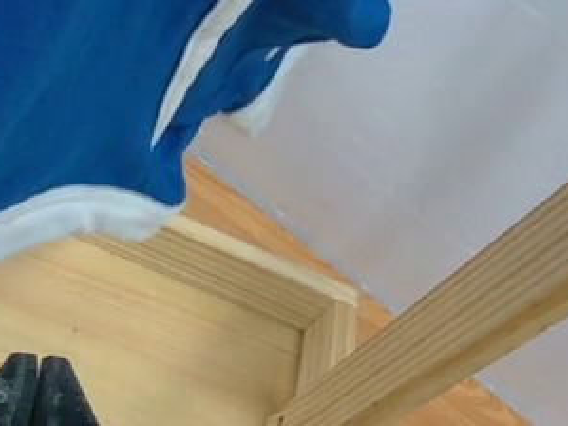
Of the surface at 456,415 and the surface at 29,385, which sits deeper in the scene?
surface at 456,415

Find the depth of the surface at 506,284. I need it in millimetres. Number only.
353

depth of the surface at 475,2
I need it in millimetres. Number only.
517

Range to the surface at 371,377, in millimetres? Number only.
424

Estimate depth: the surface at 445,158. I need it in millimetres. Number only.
573

